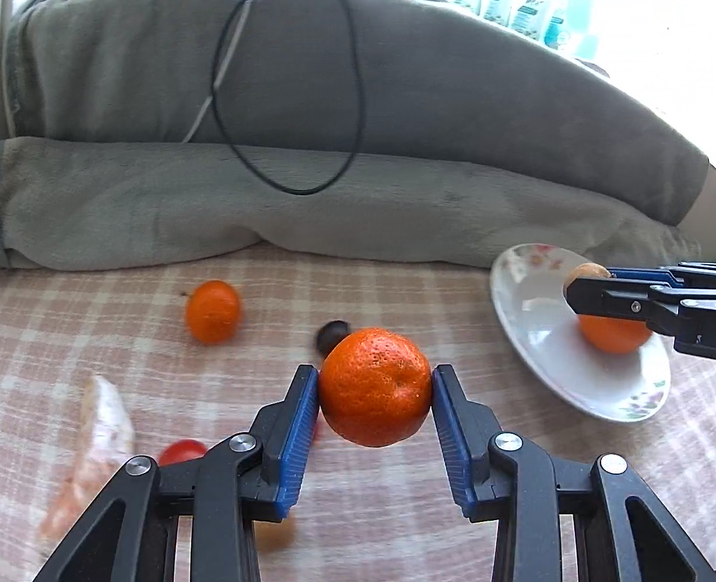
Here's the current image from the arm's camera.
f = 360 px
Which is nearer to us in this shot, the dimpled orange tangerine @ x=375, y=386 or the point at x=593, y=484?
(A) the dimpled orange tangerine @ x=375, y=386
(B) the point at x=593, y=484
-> B
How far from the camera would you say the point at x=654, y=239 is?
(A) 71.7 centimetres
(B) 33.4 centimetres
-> B
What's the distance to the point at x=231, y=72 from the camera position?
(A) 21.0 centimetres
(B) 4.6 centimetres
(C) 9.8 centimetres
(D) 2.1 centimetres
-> A
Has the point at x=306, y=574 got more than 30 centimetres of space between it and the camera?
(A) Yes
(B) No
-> B
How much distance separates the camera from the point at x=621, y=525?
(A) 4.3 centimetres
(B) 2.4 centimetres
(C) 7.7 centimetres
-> A
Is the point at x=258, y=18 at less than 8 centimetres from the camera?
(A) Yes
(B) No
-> B
